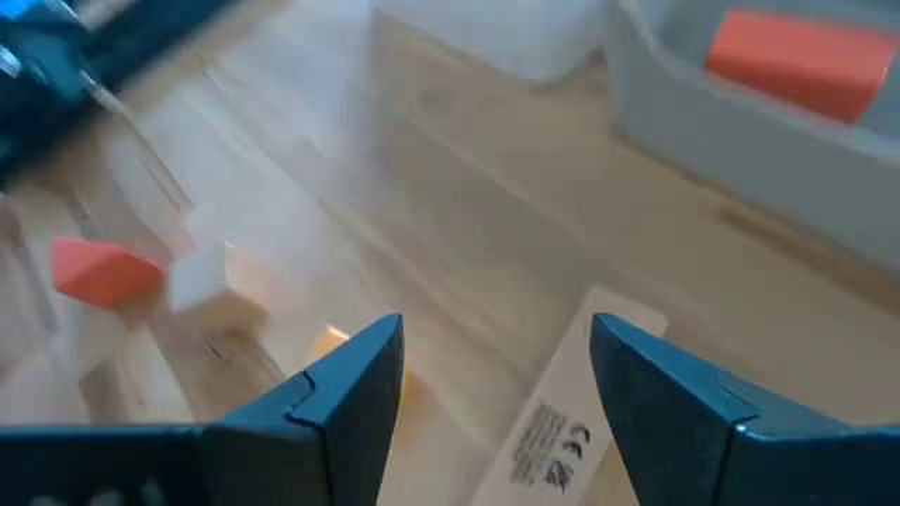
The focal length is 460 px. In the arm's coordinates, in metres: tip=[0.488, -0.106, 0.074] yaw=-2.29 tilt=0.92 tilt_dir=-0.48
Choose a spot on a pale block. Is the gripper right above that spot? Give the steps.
Pale block: at (554, 420)
Where the gripper would land: (547, 405)
Error right in the image ≈ 0.002 m
Error up in the image ≈ -0.006 m
Image right, in the arm's axes = (cos(yaw), sin(yaw)) = (cos(-2.29), sin(-2.29)) = (-0.659, -0.752)
Image up, in the arm's axes = (-sin(yaw), cos(yaw)) = (0.752, -0.659)
Move = error right × image right + error up × image up = 0.002 × (-0.659, -0.752) + (-0.006) × (0.752, -0.659) = (-0.006, 0.002) m
New position = tip + move = (0.488, -0.106) + (-0.006, 0.002) = (0.482, -0.104) m
Distance to move = √((-0.006)² + 0.002²) = 0.006 m
Lined up (within 0.02 m)? 0.006 < 0.02, so yes
